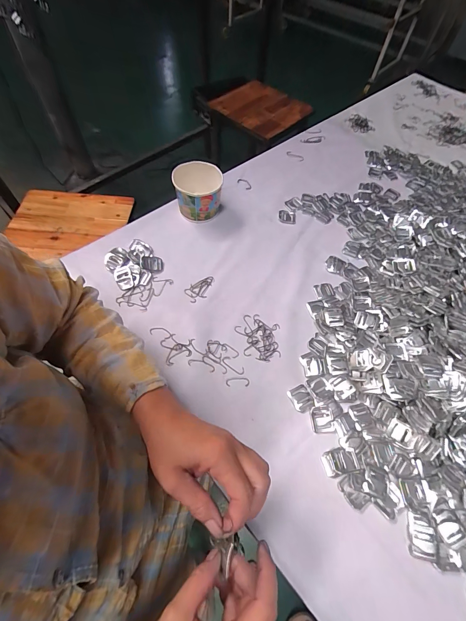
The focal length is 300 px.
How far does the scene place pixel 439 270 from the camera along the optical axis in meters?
0.511

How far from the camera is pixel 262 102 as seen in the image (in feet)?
3.574

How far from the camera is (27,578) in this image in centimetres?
19.3

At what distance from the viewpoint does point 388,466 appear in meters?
0.391

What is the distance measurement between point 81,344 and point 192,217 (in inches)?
13.81

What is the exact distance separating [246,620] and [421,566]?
0.263m

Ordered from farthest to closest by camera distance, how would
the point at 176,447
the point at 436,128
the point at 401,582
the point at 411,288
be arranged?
the point at 436,128 > the point at 411,288 > the point at 401,582 > the point at 176,447

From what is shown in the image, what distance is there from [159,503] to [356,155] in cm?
80.5

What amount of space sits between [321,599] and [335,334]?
0.321 metres

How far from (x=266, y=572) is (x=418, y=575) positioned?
24.0 centimetres

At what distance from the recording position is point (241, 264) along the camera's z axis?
0.541 meters

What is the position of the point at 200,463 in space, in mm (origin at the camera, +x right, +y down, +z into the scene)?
(-27, 128, 249)

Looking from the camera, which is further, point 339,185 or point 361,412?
point 339,185

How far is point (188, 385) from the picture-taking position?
433 millimetres

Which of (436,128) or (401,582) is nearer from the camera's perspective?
(401,582)

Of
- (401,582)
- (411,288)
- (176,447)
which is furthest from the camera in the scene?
(411,288)

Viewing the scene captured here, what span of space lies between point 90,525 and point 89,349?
15.8cm

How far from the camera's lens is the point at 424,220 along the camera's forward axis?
57.9cm

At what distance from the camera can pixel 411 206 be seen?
0.623 metres

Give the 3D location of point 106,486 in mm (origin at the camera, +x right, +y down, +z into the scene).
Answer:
(-127, 176, 298)

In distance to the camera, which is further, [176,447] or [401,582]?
[401,582]

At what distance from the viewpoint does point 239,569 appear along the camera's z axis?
0.250 meters

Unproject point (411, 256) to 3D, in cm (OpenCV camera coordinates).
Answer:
(32.3, -9.8, 53.9)
